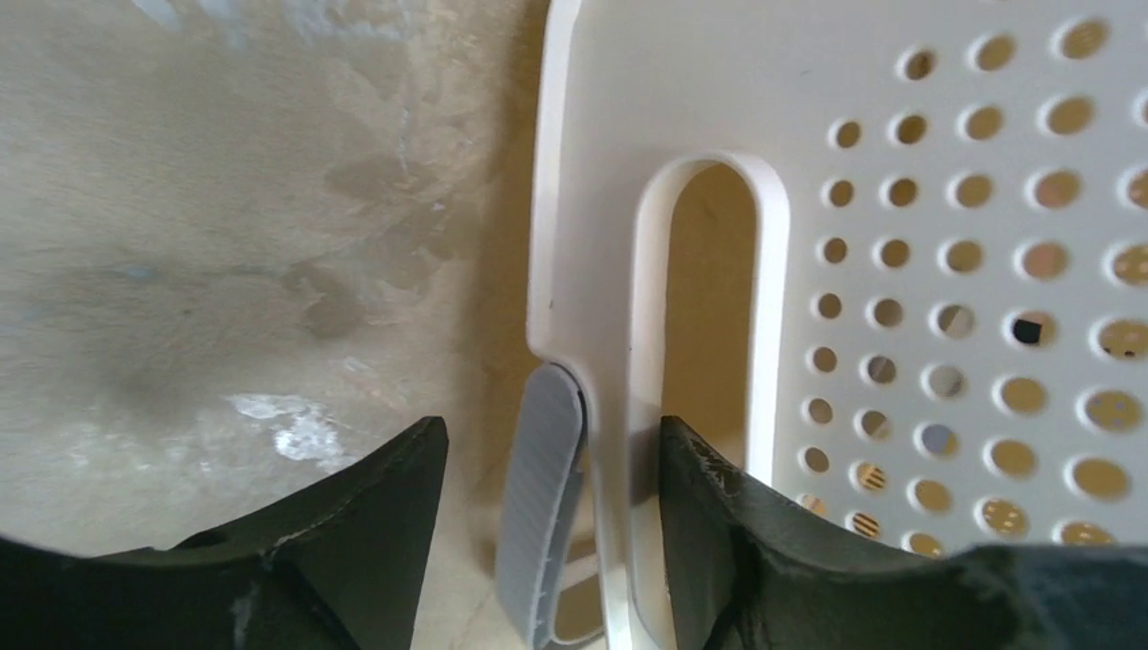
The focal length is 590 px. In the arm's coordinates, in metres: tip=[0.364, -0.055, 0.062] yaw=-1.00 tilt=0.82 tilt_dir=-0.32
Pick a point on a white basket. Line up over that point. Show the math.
White basket: at (926, 127)
Spot straight below the gripper: (553, 425)
Offset right in the image ≈ 0.067 m
Offset up in the image ≈ 0.072 m
Image right, in the arm's axes = (cos(yaw), sin(yaw)) = (cos(-1.00), sin(-1.00)) = (0.540, -0.841)
Image up, in the arm's axes = (-sin(yaw), cos(yaw)) = (0.841, 0.540)
Move = offset right × image right + offset up × image up = 0.067 × (0.540, -0.841) + 0.072 × (0.841, 0.540) = (0.097, -0.017) m
Goal = tip + move = (0.364, -0.055) + (0.097, -0.017) = (0.461, -0.072) m
Length of the move = √(0.097² + (-0.017)²) = 0.098 m
Lined up before the move (within 0.02 m)? 0.098 ≥ 0.02, so no
